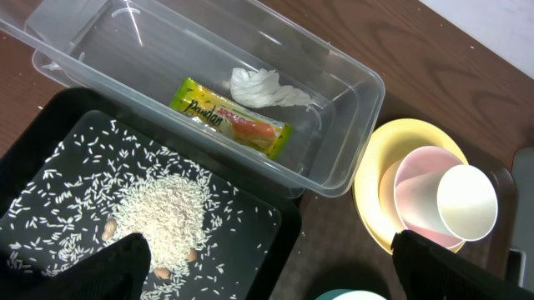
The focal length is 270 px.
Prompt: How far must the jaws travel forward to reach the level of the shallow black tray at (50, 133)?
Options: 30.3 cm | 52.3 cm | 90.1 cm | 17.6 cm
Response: 17.6 cm

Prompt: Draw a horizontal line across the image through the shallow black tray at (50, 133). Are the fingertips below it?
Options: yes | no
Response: yes

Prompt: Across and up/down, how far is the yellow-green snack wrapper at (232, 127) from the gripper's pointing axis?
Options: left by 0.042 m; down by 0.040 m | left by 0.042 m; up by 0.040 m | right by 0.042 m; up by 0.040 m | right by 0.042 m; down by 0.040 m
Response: left by 0.042 m; down by 0.040 m

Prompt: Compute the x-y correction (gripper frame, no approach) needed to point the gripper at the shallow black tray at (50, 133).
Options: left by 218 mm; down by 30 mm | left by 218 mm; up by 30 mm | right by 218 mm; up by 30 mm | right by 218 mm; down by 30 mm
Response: left by 218 mm; down by 30 mm

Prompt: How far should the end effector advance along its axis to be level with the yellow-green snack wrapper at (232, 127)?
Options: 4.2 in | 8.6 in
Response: 8.6 in

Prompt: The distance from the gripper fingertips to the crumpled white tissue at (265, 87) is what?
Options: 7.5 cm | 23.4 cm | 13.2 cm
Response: 23.4 cm

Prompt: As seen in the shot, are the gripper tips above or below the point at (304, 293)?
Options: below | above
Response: above

